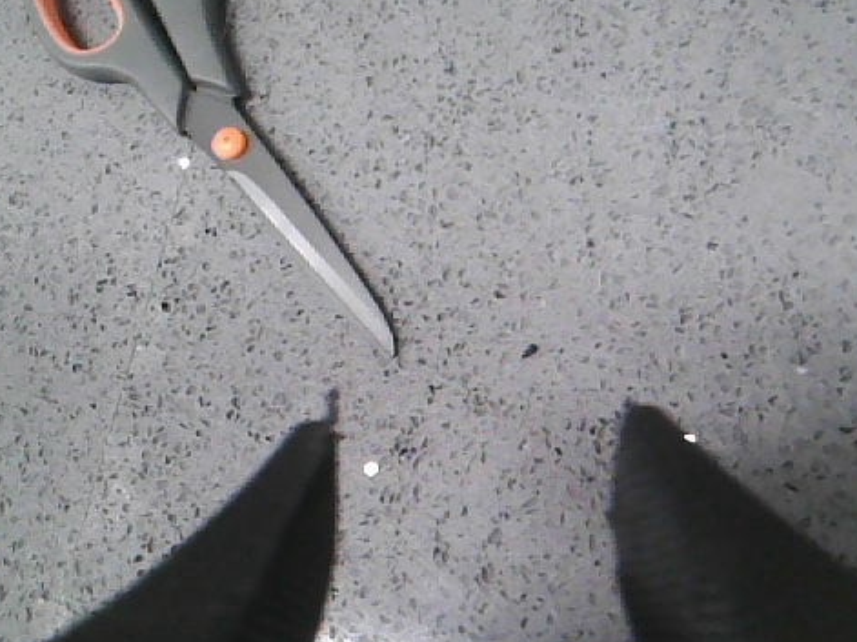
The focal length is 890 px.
How far does the scissors sit from the gripper fingertips?
20.6 centimeters.

